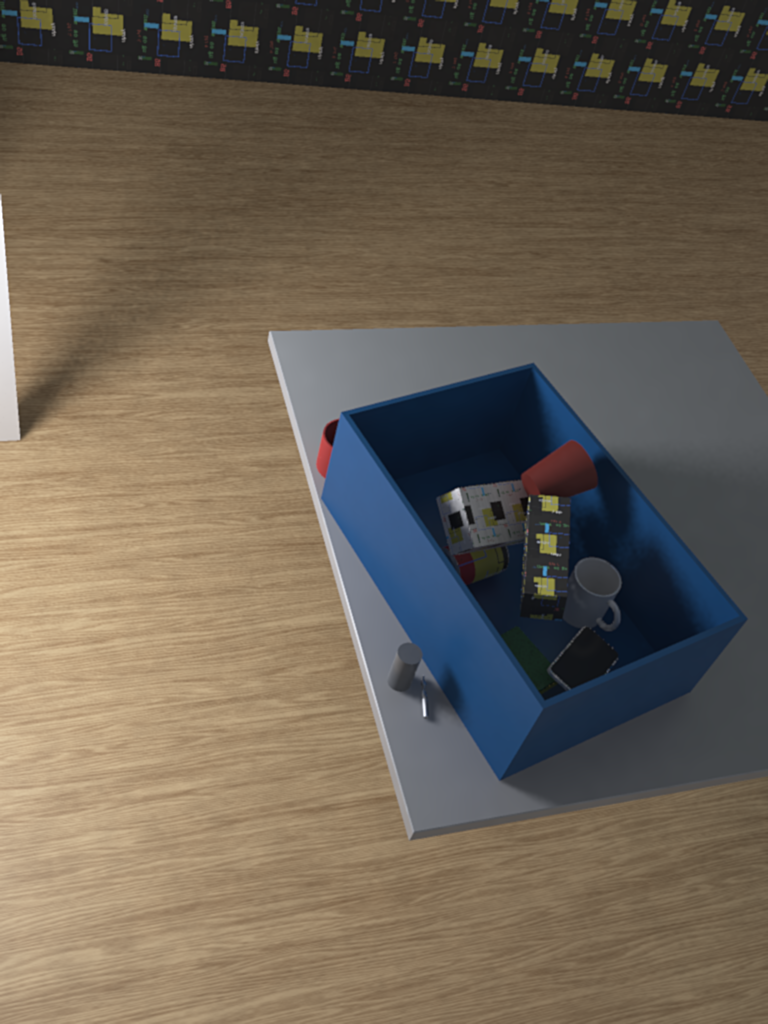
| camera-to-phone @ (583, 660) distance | 1.79 meters |
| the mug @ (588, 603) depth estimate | 1.82 meters |
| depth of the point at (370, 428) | 1.85 meters |
